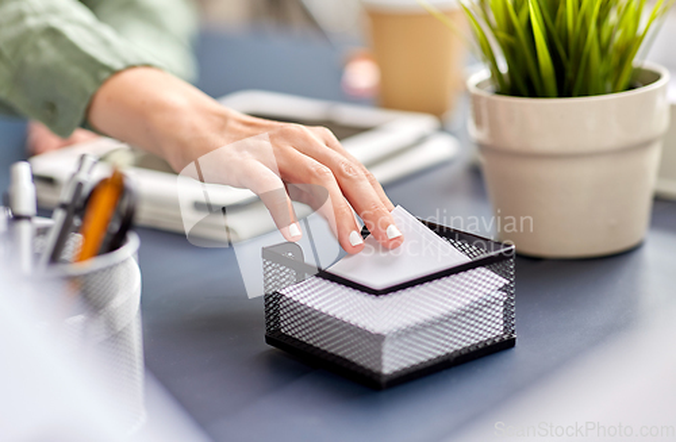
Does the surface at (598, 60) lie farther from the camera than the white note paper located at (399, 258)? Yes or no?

yes

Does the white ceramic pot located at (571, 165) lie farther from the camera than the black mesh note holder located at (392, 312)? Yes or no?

yes

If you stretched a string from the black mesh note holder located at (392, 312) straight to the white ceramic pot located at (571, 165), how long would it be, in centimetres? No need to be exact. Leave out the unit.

19

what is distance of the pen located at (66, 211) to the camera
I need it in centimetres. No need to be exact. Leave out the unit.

53

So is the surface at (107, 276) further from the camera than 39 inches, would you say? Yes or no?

no

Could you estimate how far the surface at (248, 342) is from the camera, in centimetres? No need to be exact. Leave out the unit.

61

